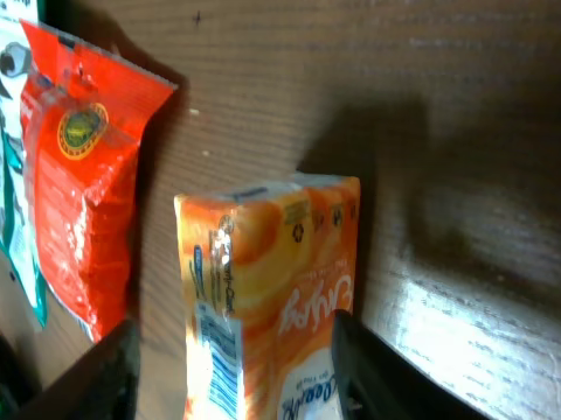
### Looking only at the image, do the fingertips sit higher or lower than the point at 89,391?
The fingertips are higher in the image.

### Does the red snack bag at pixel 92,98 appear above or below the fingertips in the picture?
The red snack bag at pixel 92,98 appears above the fingertips in the picture.

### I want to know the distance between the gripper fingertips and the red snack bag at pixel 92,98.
The distance separating the red snack bag at pixel 92,98 from the fingertips is 13.3 centimetres.

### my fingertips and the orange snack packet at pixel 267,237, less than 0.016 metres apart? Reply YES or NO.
NO.

